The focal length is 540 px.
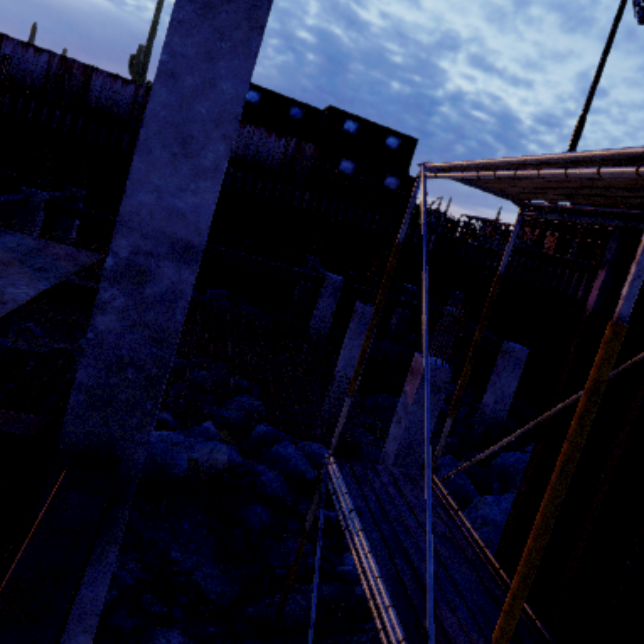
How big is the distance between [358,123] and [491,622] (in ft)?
103

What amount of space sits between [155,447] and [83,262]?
3.66m

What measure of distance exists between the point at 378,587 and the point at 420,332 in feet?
103

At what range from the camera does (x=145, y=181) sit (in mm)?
3869

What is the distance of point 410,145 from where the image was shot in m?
33.5

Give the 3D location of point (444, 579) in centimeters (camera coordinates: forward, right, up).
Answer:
(531, 121, -248)

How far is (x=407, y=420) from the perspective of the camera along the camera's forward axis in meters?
10.4

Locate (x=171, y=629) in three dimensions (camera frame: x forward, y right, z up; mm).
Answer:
(7444, -1896, -3935)

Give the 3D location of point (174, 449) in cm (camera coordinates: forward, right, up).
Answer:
(1047, -267, -232)

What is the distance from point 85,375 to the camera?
4.14 meters

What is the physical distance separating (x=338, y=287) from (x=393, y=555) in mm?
14809

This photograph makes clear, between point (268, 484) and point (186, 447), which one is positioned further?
point (268, 484)

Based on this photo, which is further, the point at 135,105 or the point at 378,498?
the point at 135,105

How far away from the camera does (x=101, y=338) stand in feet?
13.4

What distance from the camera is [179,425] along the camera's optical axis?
14.7m

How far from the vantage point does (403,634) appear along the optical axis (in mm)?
4372

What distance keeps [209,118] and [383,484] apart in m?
4.92

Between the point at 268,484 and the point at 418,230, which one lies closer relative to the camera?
the point at 268,484

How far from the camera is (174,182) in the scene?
3.90m

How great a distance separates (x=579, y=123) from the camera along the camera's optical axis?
805 inches

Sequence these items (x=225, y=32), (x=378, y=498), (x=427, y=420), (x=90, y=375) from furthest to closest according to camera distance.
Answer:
(x=378, y=498), (x=427, y=420), (x=90, y=375), (x=225, y=32)

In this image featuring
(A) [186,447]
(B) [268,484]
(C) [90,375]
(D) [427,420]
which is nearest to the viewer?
(C) [90,375]

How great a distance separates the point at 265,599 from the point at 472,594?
15.0 feet
